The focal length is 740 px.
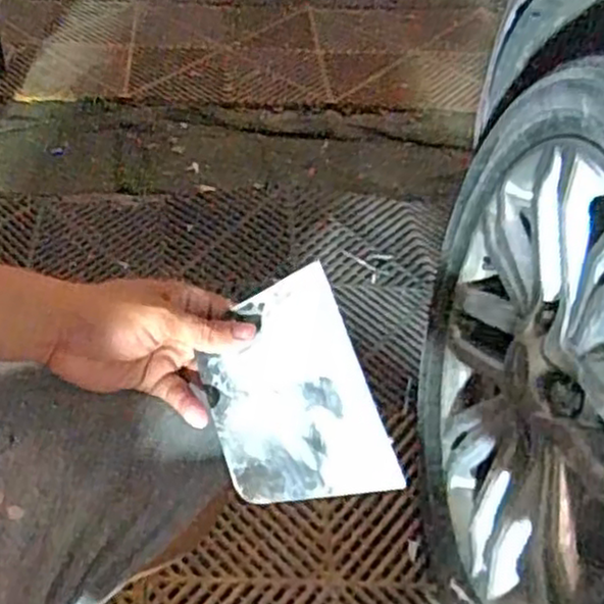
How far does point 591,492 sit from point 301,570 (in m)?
0.358

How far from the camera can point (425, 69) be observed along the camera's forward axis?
1456 mm

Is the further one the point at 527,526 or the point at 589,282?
the point at 527,526

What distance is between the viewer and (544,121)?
67.2cm

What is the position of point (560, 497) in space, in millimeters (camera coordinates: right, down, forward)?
(187, 141, 614)

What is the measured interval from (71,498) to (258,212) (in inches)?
29.30

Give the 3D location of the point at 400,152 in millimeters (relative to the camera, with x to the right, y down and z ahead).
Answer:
(169, -272, 1341)

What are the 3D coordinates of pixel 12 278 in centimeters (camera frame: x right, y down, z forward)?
(-18.2, -1.5, 44.3)

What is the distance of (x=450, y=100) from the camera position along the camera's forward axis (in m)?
1.417

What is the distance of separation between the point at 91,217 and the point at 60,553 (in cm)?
75.2

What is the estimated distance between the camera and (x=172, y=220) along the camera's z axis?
1.140m

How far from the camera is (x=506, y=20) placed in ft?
2.443

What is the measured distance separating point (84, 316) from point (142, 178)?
2.610 ft

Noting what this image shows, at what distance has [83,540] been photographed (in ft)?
1.550

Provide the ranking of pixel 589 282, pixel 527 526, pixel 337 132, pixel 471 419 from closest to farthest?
1. pixel 589 282
2. pixel 527 526
3. pixel 471 419
4. pixel 337 132

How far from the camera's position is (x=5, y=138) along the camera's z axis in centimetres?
120.5

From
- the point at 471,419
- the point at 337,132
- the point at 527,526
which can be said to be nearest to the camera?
the point at 527,526

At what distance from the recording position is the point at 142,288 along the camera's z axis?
474 millimetres

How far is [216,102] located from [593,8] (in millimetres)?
732

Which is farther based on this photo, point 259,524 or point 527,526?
point 259,524

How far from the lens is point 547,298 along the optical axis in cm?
69.3

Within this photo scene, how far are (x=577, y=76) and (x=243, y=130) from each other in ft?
2.590
